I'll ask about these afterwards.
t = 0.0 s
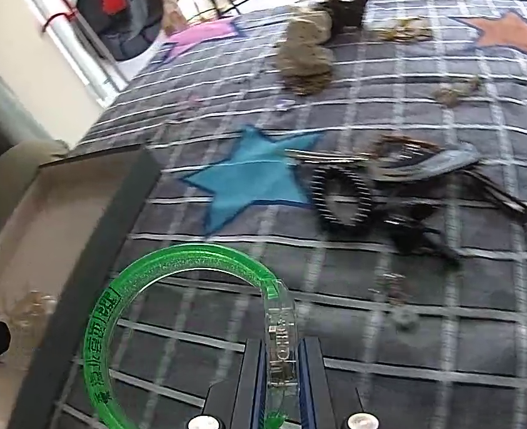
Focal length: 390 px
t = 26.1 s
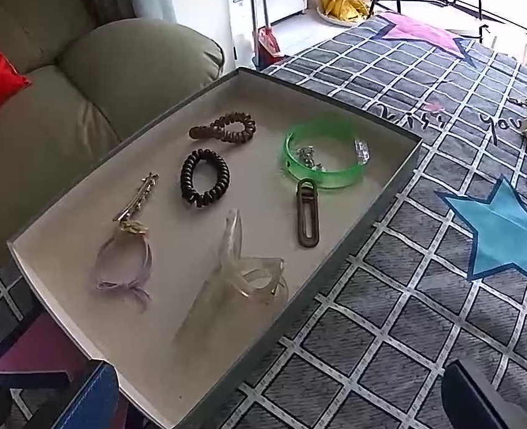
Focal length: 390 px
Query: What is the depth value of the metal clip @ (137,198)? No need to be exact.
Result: 12 inches.
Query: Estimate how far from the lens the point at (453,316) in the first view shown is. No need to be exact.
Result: 7 inches.
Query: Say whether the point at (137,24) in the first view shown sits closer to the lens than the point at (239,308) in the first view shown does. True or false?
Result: False.
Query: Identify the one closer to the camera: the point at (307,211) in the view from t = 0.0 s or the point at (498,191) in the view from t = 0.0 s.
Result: The point at (498,191) in the view from t = 0.0 s.
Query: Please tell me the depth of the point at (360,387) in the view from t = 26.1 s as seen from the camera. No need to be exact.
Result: 8 inches.
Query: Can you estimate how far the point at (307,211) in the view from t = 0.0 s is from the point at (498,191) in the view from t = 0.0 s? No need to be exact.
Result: 5 inches.
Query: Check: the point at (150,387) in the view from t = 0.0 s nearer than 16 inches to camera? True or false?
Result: True.
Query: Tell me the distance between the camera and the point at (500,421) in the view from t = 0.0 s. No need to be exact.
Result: 6 inches.
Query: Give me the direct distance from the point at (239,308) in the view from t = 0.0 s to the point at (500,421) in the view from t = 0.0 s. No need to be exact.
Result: 7 inches.
